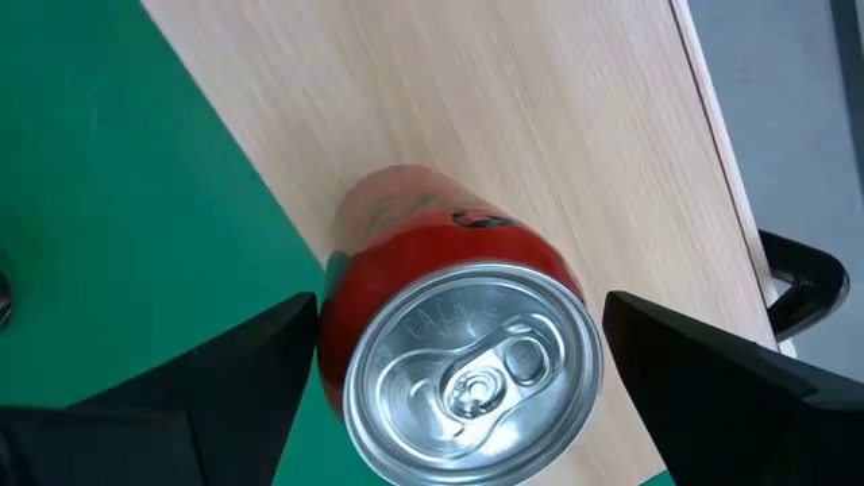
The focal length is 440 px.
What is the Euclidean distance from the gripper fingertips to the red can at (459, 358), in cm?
2.0 centimetres

